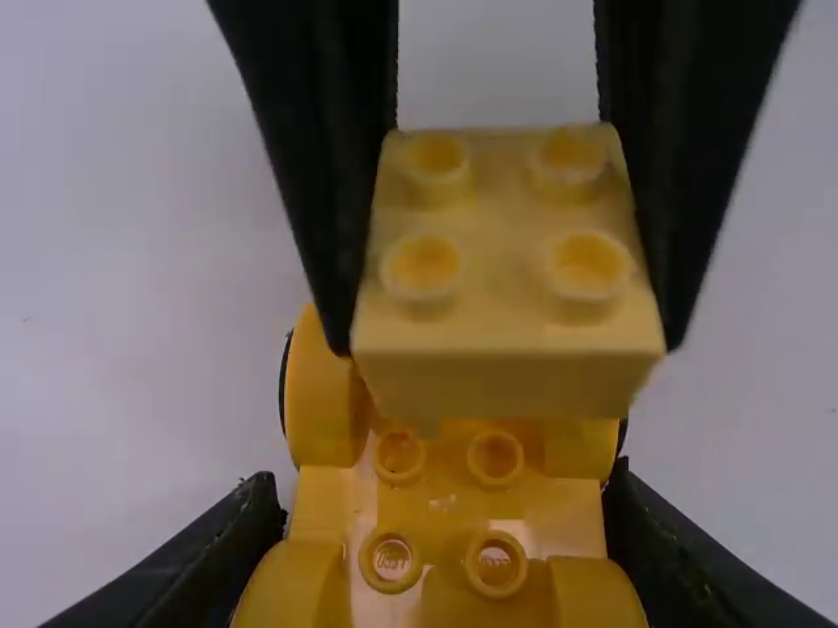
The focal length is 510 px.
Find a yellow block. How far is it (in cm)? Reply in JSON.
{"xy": [507, 306], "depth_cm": 5.7}
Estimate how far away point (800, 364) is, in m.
0.112
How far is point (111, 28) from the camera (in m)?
0.202
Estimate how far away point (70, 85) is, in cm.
18.5
